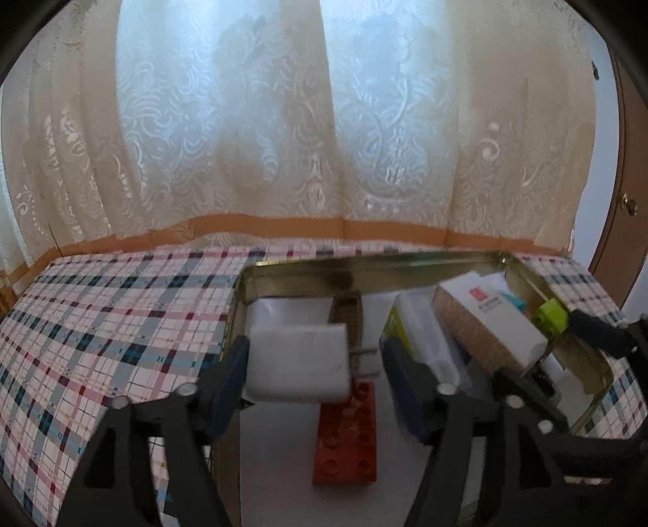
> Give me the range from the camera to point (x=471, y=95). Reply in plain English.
The z-distance from the camera to point (x=471, y=95) is 196 mm.
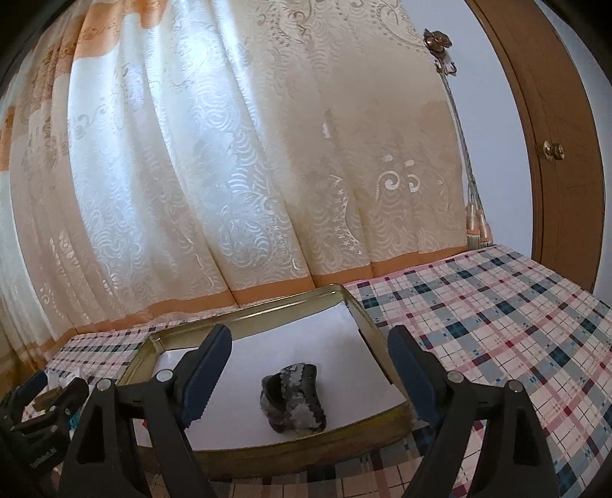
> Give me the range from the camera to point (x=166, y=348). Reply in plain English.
The z-distance from the camera to point (x=166, y=348) is 289 mm.
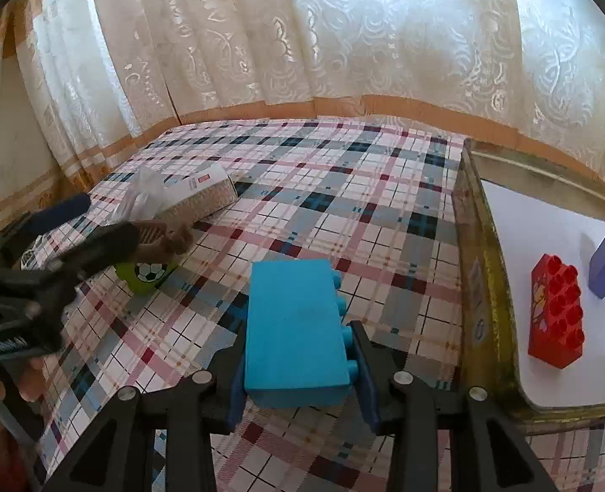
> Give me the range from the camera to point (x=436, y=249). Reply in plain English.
The z-distance from the camera to point (x=436, y=249) is 160 mm.
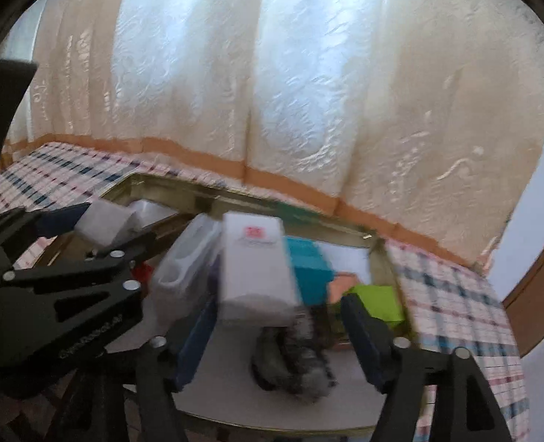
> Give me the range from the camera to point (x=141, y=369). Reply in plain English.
The z-distance from the camera to point (x=141, y=369) is 53 mm.
